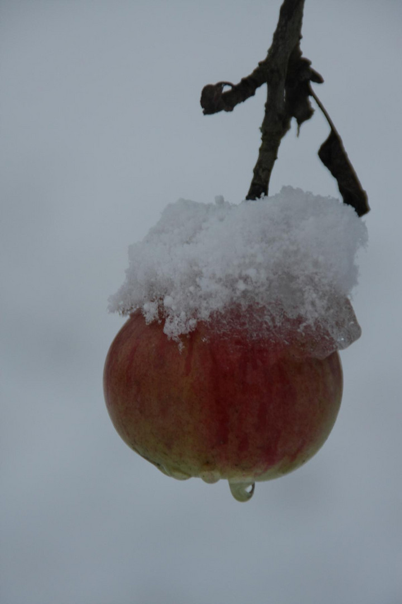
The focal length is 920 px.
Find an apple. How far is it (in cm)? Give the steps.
Position in the image: (219, 401)
Edges: (104, 383), (335, 420)
Span in the image = √((335 - 104)² + (420 - 383)²) = 234 px
Real span ≈ 6.8 cm
Depth = focal length · real span / span in the image = 920 · 6.8 / 234 = 26.7 cm
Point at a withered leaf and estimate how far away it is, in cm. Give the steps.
Position in the image: (343, 173)
Edges: (326, 138), (363, 214)
Span in the image = √((363 - 326)² + (214 - 138)²) = 85 px
Real span ≈ 2.6 cm
Depth = focal length · real span / span in the image = 920 · 2.6 / 85 = 28.1 cm
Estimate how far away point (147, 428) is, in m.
0.267
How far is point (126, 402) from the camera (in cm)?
27.2
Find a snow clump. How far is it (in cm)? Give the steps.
Position in the image: (250, 266)
Edges: (127, 272), (355, 264)
Span in the image = √((355 - 127)² + (272 - 264)²) = 228 px
Real span ≈ 6.7 cm
Depth = focal length · real span / span in the image = 920 · 6.7 / 228 = 27.0 cm
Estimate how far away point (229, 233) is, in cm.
26.8
